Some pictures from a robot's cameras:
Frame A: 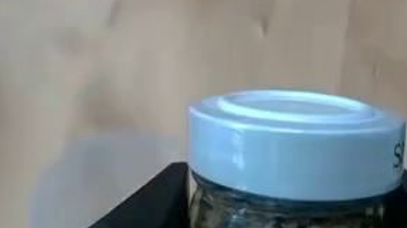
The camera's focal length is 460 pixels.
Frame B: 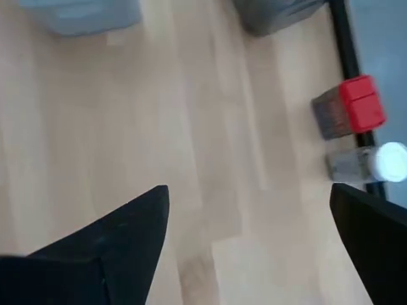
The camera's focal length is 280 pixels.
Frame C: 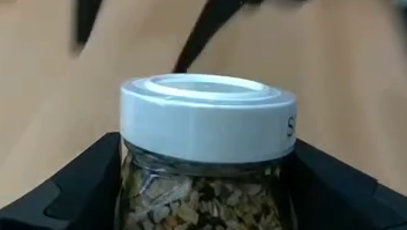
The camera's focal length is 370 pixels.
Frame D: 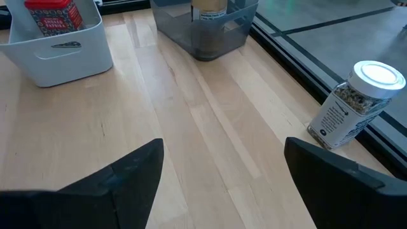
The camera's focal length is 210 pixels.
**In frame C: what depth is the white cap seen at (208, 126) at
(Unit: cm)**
7.5cm

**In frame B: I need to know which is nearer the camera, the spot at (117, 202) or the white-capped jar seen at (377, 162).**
the white-capped jar seen at (377, 162)

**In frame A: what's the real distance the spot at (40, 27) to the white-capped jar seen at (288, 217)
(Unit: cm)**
23.0cm

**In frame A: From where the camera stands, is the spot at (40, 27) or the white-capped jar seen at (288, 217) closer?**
the white-capped jar seen at (288, 217)

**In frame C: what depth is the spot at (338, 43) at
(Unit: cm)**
41.8cm

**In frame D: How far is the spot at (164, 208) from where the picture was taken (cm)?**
22.0cm

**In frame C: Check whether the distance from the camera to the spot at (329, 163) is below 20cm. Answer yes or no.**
yes

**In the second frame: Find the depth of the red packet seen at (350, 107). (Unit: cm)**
32.1cm

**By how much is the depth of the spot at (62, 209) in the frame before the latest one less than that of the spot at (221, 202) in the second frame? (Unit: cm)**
31.9cm

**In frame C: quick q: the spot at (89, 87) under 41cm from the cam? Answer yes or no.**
yes

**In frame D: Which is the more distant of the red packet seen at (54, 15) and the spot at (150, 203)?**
the red packet seen at (54, 15)

